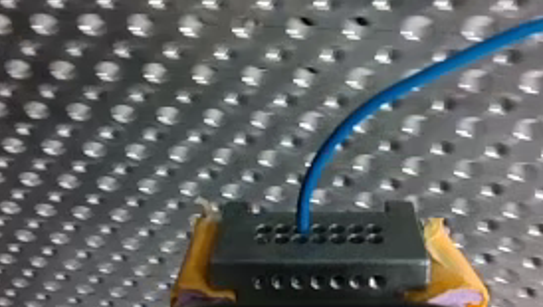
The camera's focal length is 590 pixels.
the spot at pixel 292,232 camera distance ... 12 centimeters.
distance from camera to the black connector block at 322,248 ... 11 centimeters.
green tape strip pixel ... Not in this picture.
